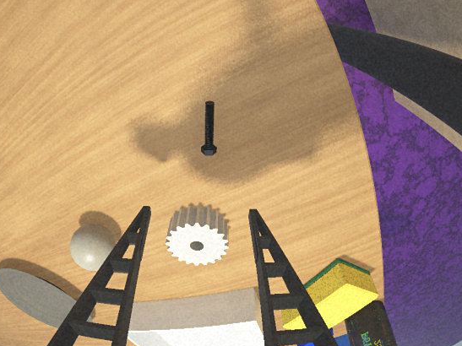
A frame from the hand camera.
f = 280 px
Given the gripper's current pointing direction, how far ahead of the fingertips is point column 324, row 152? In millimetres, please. About 42 millimetres
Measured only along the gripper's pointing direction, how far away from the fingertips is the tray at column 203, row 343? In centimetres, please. About 2.9 centimetres
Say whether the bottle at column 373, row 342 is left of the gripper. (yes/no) No
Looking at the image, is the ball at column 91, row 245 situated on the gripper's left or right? Left
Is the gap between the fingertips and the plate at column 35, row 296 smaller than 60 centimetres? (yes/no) Yes
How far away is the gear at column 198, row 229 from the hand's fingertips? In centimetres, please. About 4.7 centimetres
